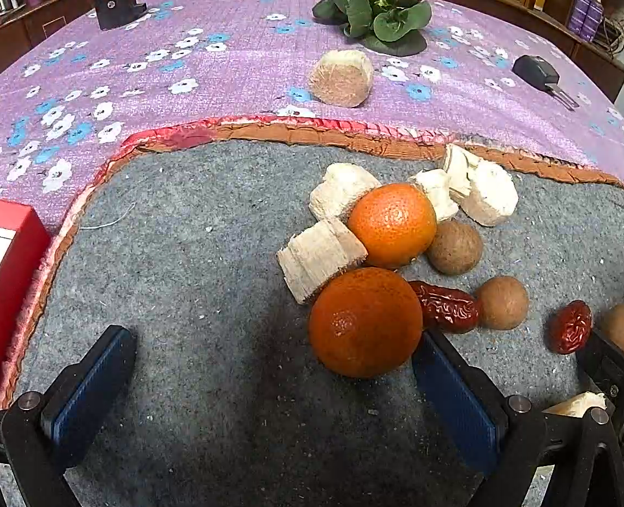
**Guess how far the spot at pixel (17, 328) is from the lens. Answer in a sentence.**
The spot at pixel (17, 328) sits about 9.7 centimeters away.

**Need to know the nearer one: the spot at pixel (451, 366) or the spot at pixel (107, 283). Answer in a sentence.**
That would be the spot at pixel (451, 366).

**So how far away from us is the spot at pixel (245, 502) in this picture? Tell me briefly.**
Estimated at 8.1 centimeters.

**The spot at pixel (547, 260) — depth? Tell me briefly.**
About 14.6 centimeters from the camera.

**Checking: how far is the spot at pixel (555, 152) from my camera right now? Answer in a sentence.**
I'd estimate 21.1 centimeters.

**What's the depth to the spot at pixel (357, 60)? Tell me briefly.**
Roughly 18.5 centimeters from the viewpoint.

